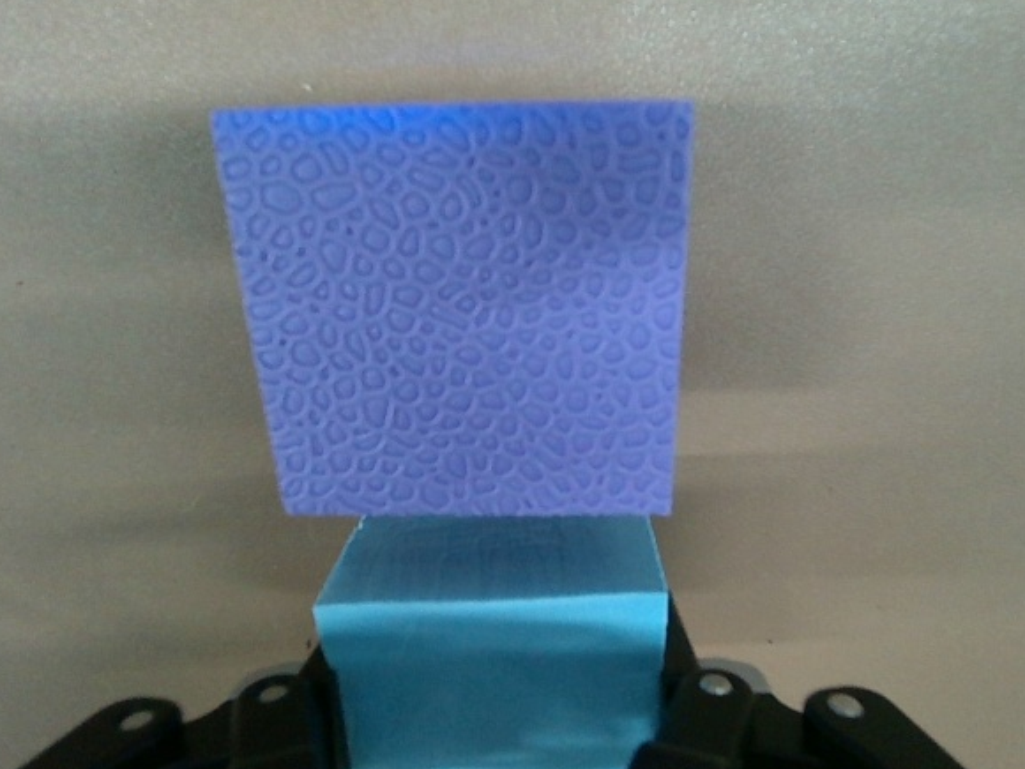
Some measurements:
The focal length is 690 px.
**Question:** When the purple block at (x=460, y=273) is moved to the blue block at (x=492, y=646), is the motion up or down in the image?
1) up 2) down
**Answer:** 2) down

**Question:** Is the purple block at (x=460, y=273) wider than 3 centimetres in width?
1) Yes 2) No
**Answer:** 1) Yes

